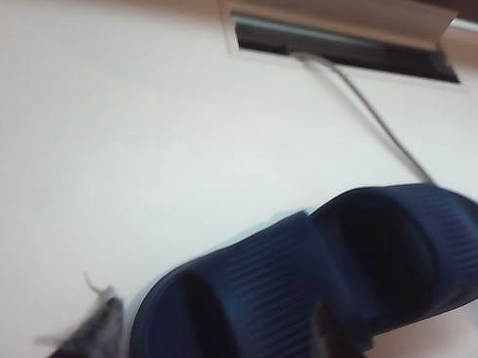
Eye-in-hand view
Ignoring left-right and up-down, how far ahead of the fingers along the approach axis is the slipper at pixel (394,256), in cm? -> 19.7 centimeters
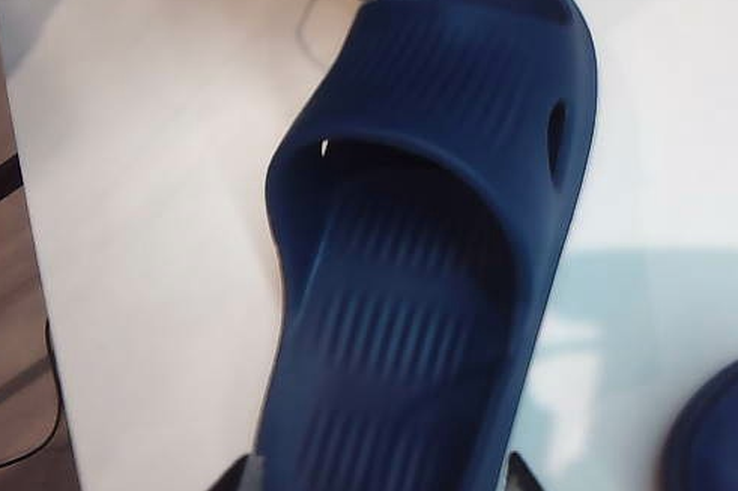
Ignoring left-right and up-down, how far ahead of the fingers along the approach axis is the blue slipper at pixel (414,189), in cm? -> 18.2 centimeters
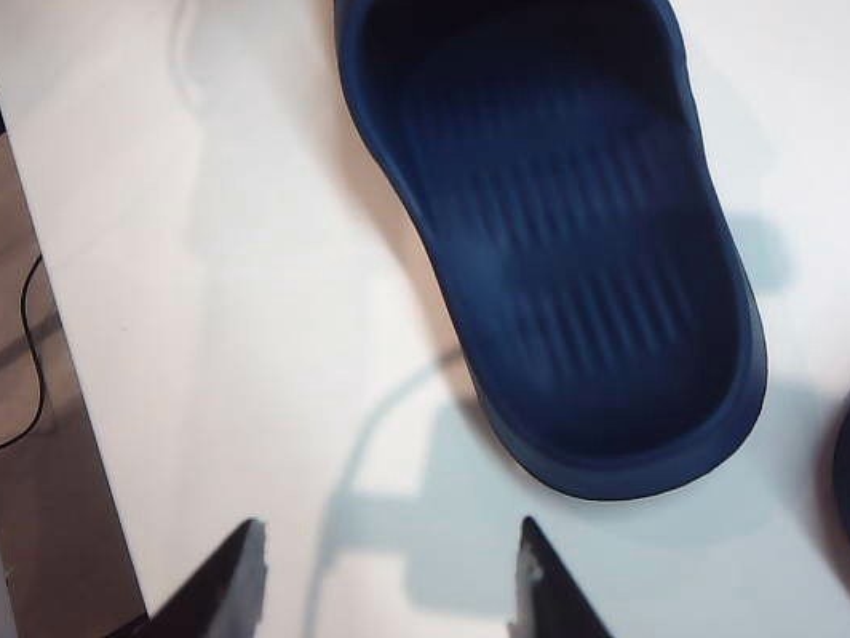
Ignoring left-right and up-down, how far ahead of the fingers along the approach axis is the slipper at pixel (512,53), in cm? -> 18.9 centimeters
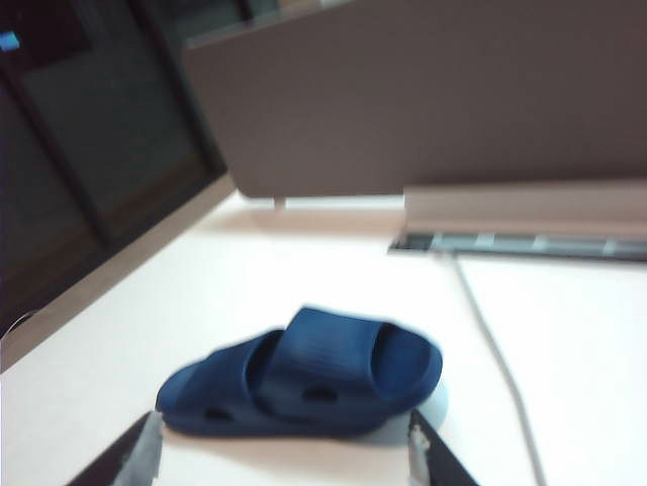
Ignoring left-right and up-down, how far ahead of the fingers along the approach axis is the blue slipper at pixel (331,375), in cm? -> 22.1 centimeters
